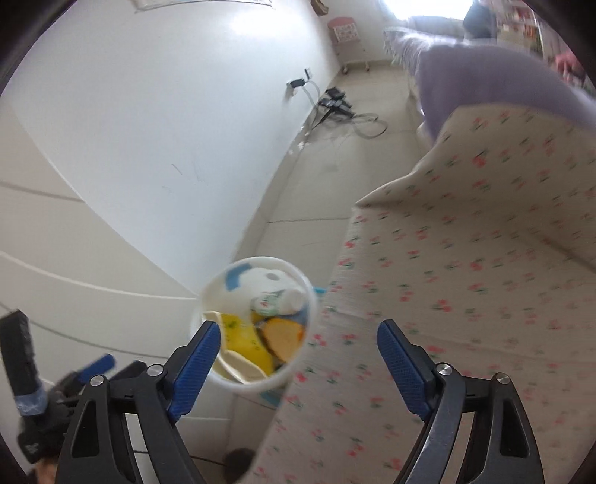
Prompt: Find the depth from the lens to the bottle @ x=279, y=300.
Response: 322 mm

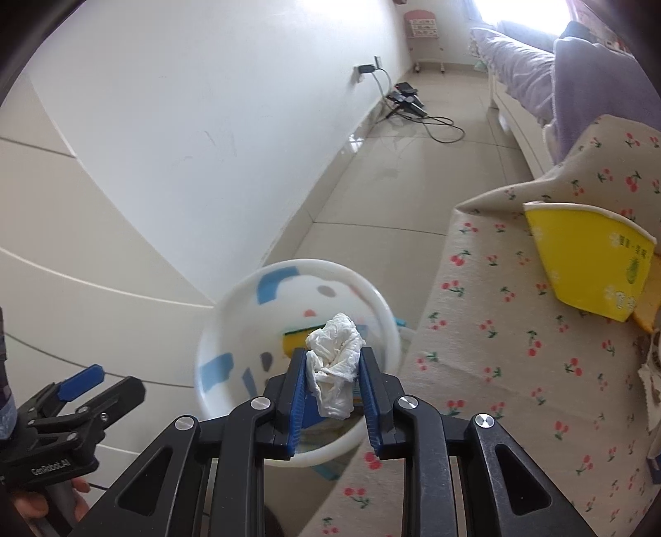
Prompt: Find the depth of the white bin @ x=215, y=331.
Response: 234 mm

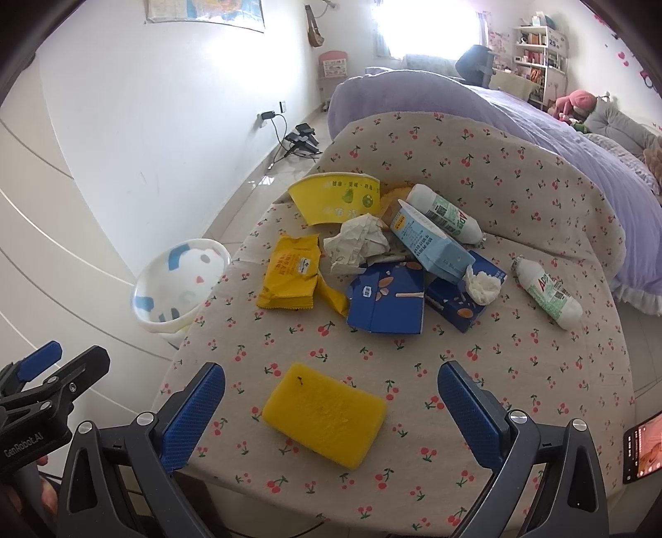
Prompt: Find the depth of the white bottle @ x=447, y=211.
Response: 276 mm

